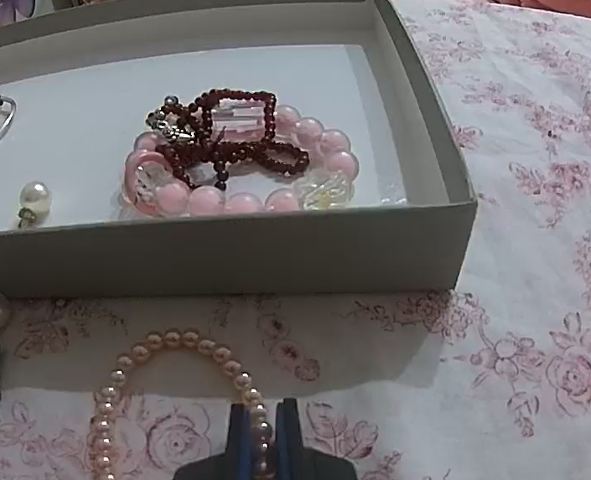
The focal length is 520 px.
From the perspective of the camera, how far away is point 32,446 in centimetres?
12.3

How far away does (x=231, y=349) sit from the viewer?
0.145 metres

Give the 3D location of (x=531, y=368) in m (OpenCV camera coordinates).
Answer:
(0.069, 0.035, 0.135)

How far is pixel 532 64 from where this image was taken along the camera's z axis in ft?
0.889

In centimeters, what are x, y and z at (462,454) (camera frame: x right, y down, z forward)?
(4.3, 5.4, 11.8)

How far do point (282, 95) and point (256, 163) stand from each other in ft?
0.194

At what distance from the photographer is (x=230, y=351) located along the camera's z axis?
0.473ft

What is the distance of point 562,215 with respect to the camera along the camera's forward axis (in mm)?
179

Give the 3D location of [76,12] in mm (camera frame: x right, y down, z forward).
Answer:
(-136, -149, 287)

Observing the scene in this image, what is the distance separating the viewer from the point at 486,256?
0.166 meters

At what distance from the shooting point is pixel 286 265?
5.71 inches

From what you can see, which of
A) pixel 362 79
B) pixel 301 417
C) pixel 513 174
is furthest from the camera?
pixel 362 79

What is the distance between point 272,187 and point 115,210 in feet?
0.199

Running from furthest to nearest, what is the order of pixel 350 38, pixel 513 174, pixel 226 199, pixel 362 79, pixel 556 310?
pixel 350 38
pixel 362 79
pixel 513 174
pixel 226 199
pixel 556 310

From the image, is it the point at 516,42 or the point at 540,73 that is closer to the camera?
the point at 540,73

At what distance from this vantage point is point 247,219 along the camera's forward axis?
132 mm

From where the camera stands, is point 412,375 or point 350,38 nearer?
point 412,375

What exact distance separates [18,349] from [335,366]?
0.101m

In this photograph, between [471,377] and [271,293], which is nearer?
[471,377]

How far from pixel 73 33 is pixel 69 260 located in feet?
0.717

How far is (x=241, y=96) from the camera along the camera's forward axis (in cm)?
21.1

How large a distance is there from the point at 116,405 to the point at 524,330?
0.400 ft

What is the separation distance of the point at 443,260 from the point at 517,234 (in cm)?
4.7
